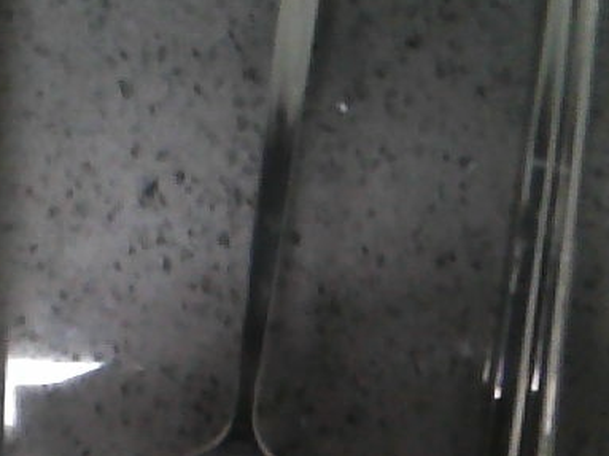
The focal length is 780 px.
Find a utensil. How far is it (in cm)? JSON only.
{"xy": [525, 367], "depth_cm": 16.0}
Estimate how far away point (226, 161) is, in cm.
15.4
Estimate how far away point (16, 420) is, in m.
0.159
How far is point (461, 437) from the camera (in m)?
0.162
